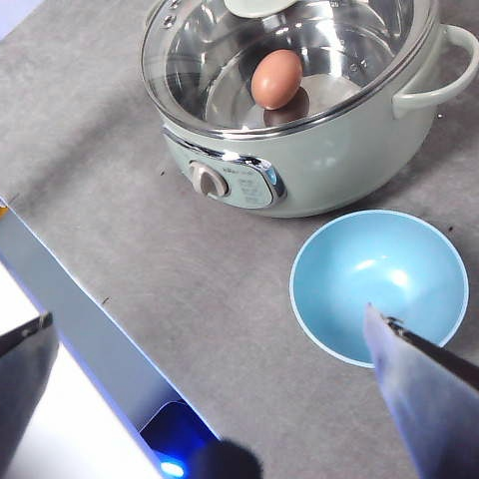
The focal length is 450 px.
Input: Going 10 cm along the direction the fingers point: short of the egg at (275, 78) still?
1. Yes
2. No
Output: 1
Input: In the wrist camera image, what side-to-side and up-down translation aligns the tool tip with the egg at (275, 78)?
1. left by 5.5 cm, down by 6.0 cm
2. left by 5.5 cm, up by 6.0 cm
3. right by 5.5 cm, up by 6.0 cm
4. right by 5.5 cm, down by 6.0 cm
Output: 3
